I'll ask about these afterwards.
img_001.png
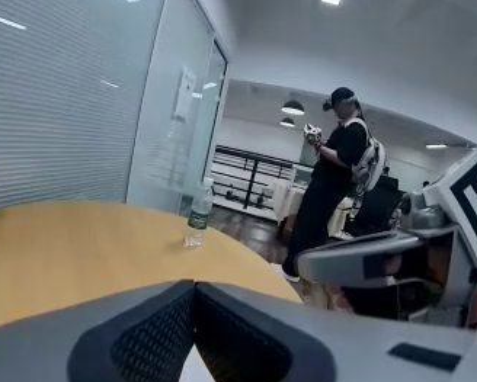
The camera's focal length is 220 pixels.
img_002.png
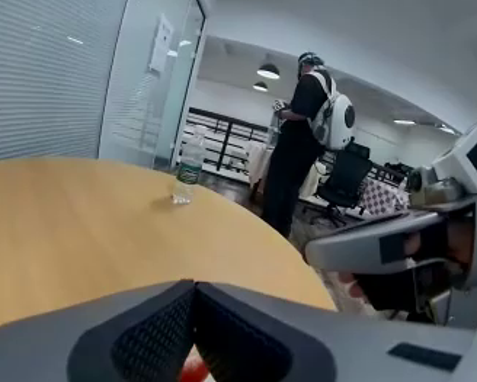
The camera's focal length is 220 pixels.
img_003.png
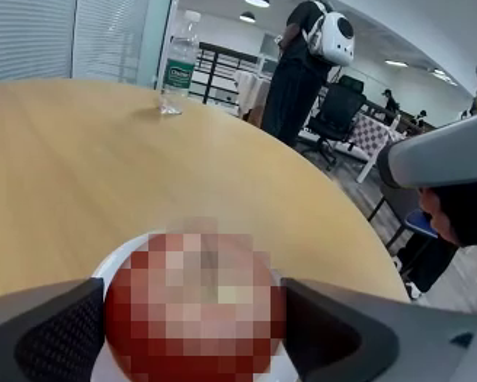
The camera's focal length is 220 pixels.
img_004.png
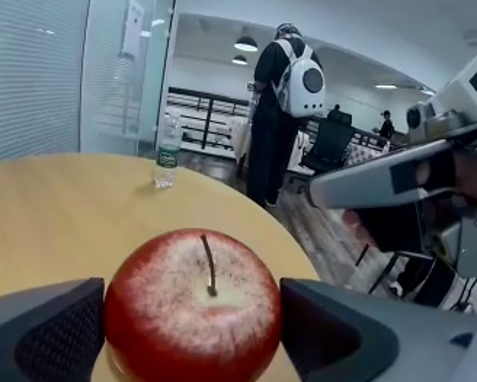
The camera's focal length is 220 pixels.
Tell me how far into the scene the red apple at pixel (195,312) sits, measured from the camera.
6.0cm
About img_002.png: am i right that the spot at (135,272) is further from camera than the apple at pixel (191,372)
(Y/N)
Y
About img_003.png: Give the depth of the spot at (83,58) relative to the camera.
94.3cm
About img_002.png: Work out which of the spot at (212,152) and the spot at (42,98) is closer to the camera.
The spot at (42,98)
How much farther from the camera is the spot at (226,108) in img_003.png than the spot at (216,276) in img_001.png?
273.7cm
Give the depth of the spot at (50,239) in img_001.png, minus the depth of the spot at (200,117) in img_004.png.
-307.0cm
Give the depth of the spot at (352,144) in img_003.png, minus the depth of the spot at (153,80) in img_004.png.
74.6cm
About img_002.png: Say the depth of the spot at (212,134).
368.3cm
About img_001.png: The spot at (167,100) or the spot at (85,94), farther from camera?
The spot at (167,100)
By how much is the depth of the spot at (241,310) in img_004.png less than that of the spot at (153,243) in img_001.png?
56.2cm
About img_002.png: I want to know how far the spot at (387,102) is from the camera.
409.9cm
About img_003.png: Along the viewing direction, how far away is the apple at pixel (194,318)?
6.0cm
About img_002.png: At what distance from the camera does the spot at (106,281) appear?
27.9cm
